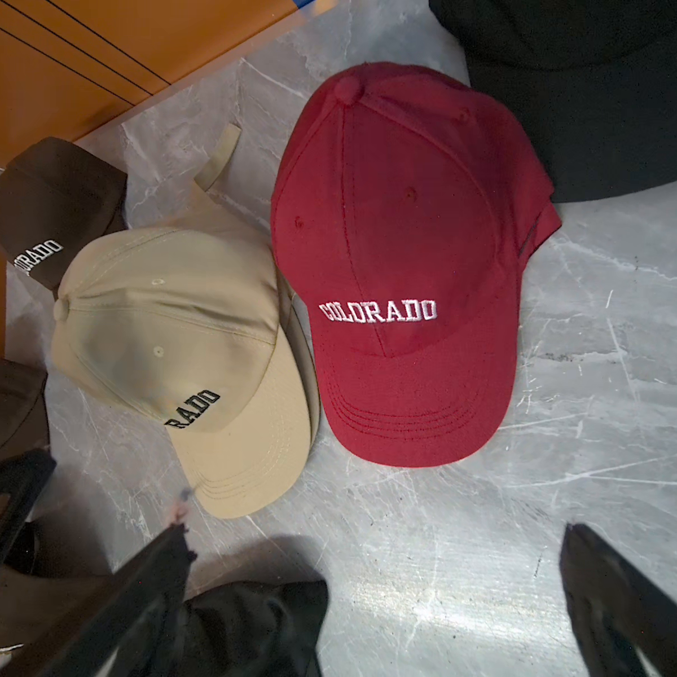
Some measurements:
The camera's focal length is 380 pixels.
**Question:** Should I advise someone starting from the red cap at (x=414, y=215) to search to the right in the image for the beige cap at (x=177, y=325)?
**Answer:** no

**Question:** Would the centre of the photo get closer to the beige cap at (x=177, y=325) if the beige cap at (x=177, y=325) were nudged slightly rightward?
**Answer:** yes

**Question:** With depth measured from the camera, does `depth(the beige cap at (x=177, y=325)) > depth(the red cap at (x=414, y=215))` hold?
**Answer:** yes

